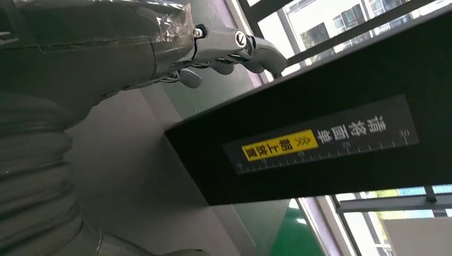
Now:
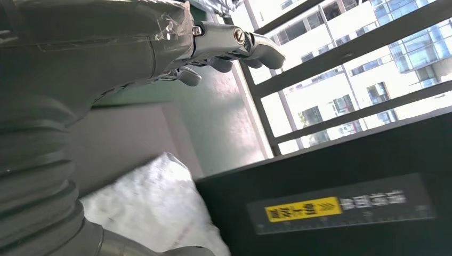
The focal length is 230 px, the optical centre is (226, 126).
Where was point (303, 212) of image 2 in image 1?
[280, 148]
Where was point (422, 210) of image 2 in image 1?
[404, 136]
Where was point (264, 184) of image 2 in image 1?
[237, 123]
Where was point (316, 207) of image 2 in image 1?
[293, 142]
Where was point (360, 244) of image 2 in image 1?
[338, 174]
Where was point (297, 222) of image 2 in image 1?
[274, 158]
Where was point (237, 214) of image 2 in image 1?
[216, 155]
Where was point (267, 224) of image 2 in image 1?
[245, 163]
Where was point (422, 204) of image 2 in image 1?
[405, 128]
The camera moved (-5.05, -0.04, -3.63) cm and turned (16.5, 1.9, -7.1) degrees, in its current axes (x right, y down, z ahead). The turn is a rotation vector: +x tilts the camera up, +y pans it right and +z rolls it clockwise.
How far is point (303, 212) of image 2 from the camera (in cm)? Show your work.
In image 1: (280, 148)
Lens distortion: small
Without the rotation = (280, 148) rotated by (-16.5, -1.9, 7.1) degrees = (268, 225)
Shift in x = 268 − 303 = -35 px
Pixels from centre = 268 − 226 = 42 px
Depth = (focal length × move right − pixels from centre × move ahead) ÷ shift = (230 × (-5.05) − 42 × (-3.63)) ÷ (-35) = (-1161.5 − (-152.46)) ÷ (-35) = -1009.04 ÷ (-35) = 28.8 cm
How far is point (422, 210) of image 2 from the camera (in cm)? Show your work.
In image 1: (404, 136)
Lens distortion: small
Without the rotation = (404, 136) rotated by (-16.5, -1.9, 7.1) degrees = (397, 227)
Shift in x = 397 − 422 = -25 px
Pixels from centre = 397 − 226 = 171 px
Depth = (focal length × move right − pixels from centre × move ahead) ÷ shift = (230 × (-5.05) − 171 × (-3.63)) ÷ (-25) = (-1161.5 − (-620.73)) ÷ (-25) = -540.77 ÷ (-25) = 21.6 cm
